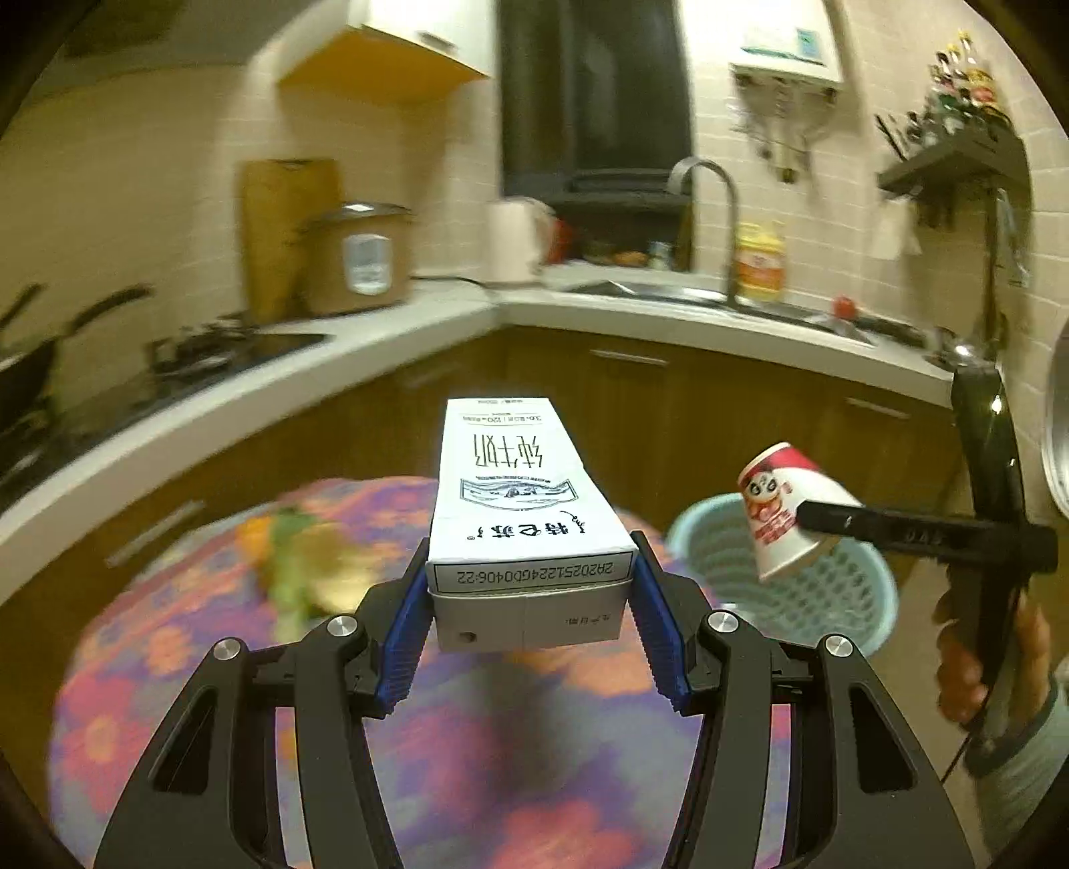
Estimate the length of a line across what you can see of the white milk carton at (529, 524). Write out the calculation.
Real span ≈ 5.2 cm
Opposite edges: (430, 524), (622, 524)
Apparent span = 622 − 430 = 192 px
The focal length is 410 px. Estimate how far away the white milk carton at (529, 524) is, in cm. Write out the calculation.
Depth = focal length × real span ÷ apparent span = 410 × 5.2 ÷ 192 = 11.1 cm
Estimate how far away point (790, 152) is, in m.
0.785
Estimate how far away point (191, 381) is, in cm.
41.8
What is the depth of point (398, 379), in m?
0.617
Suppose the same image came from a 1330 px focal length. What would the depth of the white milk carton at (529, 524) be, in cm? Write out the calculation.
Depth = focal length × real span ÷ apparent span = 1330 × 5.2 ÷ 192 = 36.0 cm
